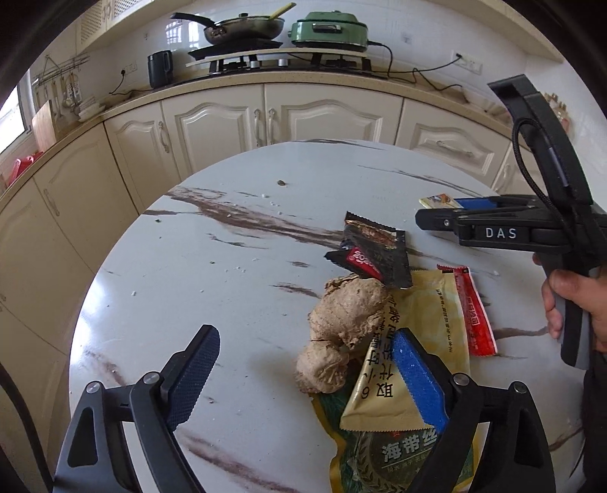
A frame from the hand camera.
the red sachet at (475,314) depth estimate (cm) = 14.8
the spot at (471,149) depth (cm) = 61.8
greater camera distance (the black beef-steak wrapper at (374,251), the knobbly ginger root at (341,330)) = black beef-steak wrapper
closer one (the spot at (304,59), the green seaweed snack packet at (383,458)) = green seaweed snack packet at (383,458)
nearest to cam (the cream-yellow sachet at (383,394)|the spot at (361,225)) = cream-yellow sachet at (383,394)
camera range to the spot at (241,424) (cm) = 11.6
